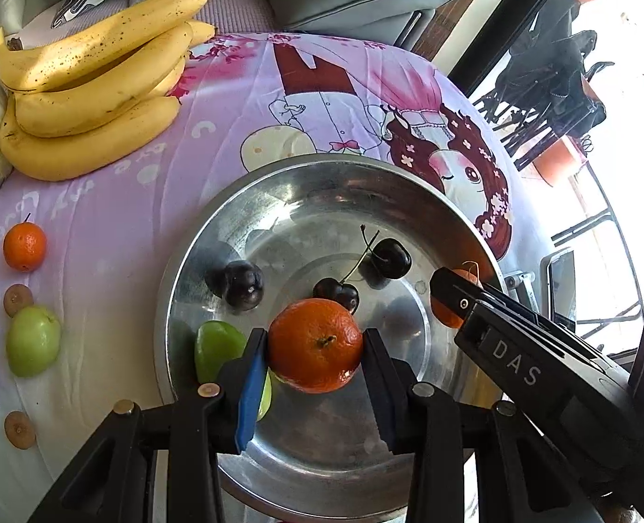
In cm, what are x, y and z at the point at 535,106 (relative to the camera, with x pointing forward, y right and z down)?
(69.4, 76.1, -54.6)

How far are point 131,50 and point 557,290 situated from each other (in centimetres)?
39.4

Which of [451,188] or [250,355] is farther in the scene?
[451,188]

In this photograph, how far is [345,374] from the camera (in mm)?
105

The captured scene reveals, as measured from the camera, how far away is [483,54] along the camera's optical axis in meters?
0.572

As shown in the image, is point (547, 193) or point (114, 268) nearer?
point (114, 268)

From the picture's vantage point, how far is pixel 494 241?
246mm

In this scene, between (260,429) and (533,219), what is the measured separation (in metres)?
0.354

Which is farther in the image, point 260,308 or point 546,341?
point 260,308

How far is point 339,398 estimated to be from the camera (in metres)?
0.165

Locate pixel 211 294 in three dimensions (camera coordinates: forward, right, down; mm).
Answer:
(158, -64, 20)

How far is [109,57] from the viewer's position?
12.4 centimetres

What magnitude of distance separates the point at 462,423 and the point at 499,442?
1.6cm

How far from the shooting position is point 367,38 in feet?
1.198

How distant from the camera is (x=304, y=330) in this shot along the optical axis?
0.342 feet

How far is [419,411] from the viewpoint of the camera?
0.235ft

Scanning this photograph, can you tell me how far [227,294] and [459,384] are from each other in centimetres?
17.6
